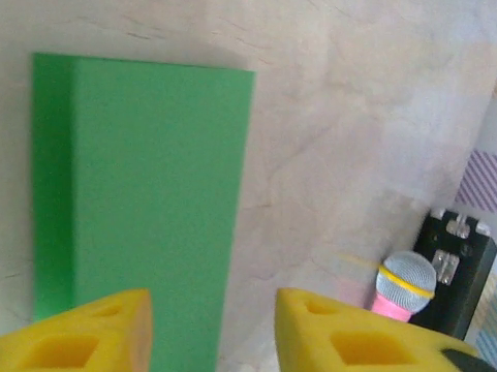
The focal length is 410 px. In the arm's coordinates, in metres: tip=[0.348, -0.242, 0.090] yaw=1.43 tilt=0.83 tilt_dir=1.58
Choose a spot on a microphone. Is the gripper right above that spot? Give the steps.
Microphone: pixel (403, 288)
Going straight down, the gripper lands at: (93, 234)
Gap right in the image ≈ 0.293 m
Gap up in the image ≈ -0.181 m
Image right, in the arm's axes = (cos(yaw), sin(yaw)) = (cos(1.43), sin(1.43)) = (0.140, 0.990)
Image up, in the arm's axes = (-sin(yaw), cos(yaw)) = (-0.990, 0.140)
Move = gap right · image right + gap up · image up = 0.293 · (0.140, 0.990) + (-0.181) · (-0.990, 0.140) = (0.220, 0.265) m
Goal = tip + move = (0.348, -0.242) + (0.220, 0.265) = (0.568, 0.023) m
Distance to move = √(0.220² + 0.265²) = 0.344 m
Lined up (within 0.02 m)? 0.344 ≥ 0.02, so no
